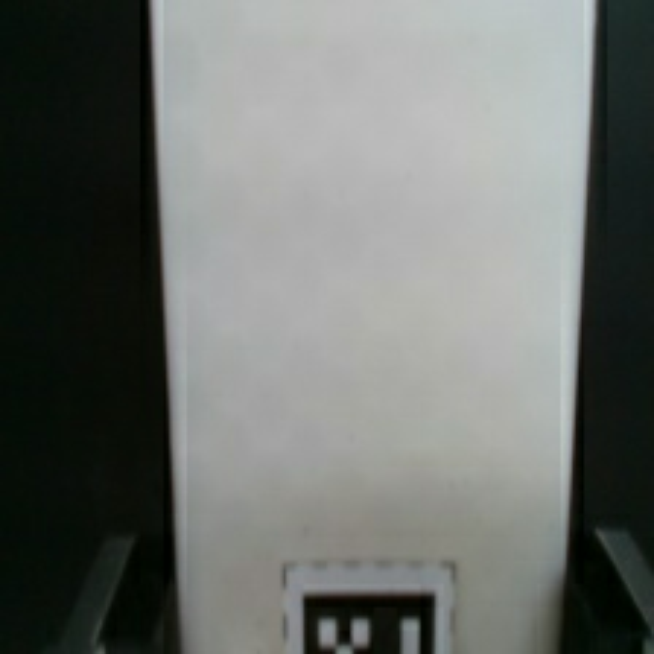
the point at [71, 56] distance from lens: 21.0 cm
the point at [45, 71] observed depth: 21.1 cm
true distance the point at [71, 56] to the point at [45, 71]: 1.3 cm
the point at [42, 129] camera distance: 21.4 cm
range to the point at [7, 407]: 23.1 cm
